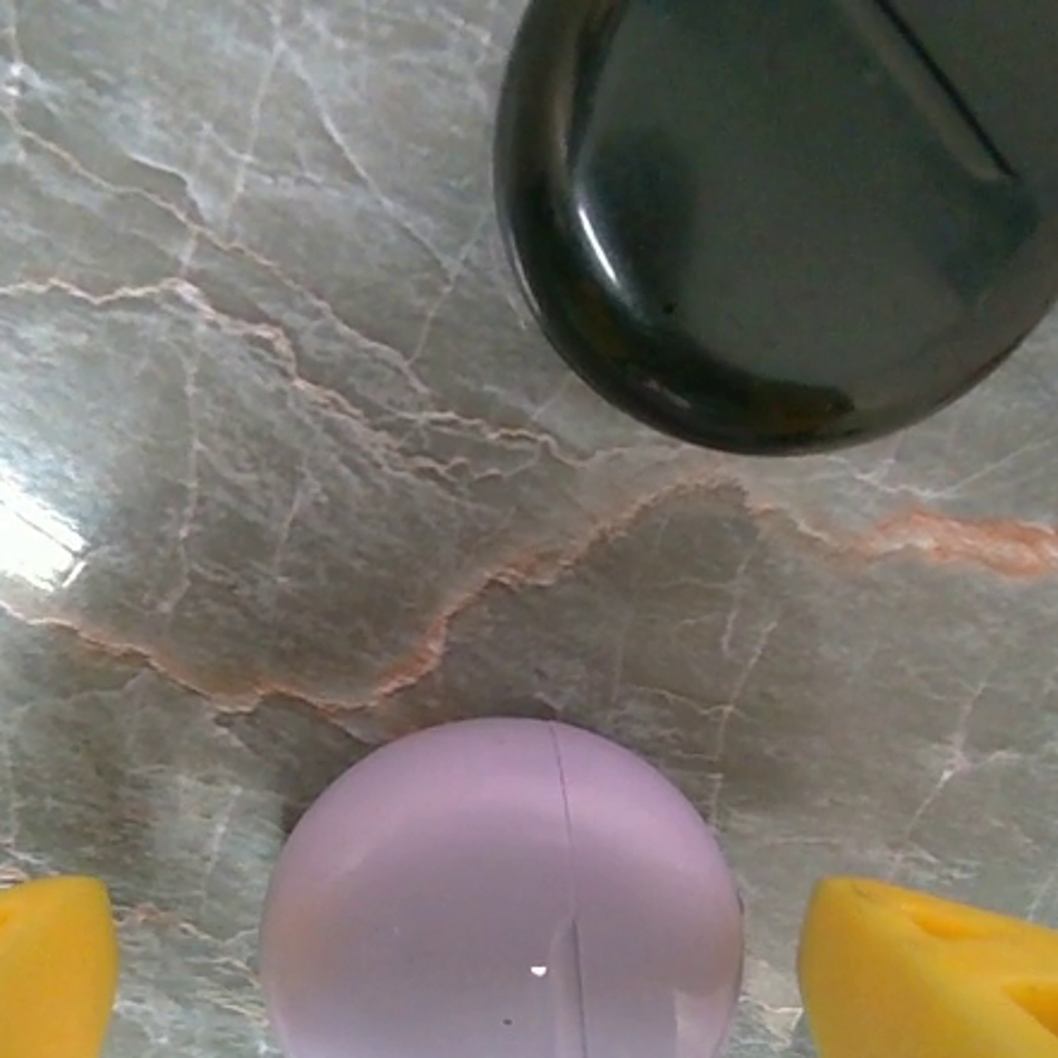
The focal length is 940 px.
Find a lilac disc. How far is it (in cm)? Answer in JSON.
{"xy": [501, 946], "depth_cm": 8.8}
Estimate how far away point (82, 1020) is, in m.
0.086
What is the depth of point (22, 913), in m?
0.080
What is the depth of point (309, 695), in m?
0.101
